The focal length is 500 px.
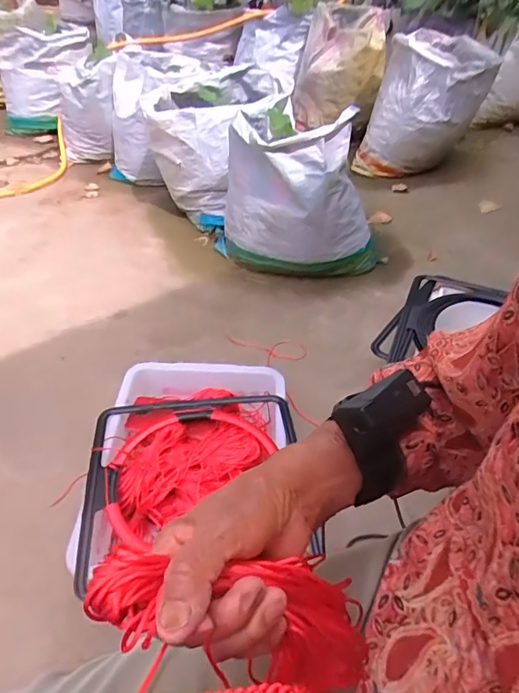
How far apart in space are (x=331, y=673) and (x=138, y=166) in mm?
1863

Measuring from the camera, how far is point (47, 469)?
0.910 m

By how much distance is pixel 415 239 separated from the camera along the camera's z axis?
1638mm

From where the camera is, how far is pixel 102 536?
0.745m

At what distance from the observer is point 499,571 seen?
0.877 ft

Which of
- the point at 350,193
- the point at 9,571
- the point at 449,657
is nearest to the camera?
the point at 449,657

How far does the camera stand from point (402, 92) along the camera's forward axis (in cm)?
176.4

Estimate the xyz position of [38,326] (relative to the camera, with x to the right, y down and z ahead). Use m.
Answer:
(-0.553, -0.050, 1.239)

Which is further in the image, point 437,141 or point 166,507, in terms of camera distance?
point 437,141

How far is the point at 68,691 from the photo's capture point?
0.369 metres

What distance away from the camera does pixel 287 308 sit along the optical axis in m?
1.298

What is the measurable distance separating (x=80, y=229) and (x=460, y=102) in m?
1.353

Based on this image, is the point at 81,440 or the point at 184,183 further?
the point at 184,183

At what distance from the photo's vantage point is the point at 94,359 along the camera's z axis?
1.170 metres

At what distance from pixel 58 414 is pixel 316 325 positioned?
624 mm

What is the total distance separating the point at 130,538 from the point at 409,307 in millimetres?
680

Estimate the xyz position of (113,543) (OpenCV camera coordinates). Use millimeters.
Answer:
(-230, 311, 780)

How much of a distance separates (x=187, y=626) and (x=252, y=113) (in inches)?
50.38

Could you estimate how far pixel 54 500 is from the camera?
0.851 meters

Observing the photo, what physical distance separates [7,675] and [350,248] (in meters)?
1.134

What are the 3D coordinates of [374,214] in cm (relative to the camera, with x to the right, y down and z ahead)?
(39.3, -44.9, 168.7)

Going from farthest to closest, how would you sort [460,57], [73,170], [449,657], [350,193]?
1. [73,170]
2. [460,57]
3. [350,193]
4. [449,657]

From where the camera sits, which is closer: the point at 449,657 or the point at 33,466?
the point at 449,657
